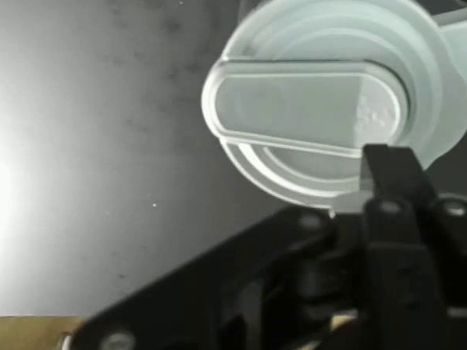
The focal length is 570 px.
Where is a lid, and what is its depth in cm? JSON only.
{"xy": [334, 77], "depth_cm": 19.0}
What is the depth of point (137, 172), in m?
0.49
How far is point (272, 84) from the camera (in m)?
0.19
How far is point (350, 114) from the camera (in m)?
0.20
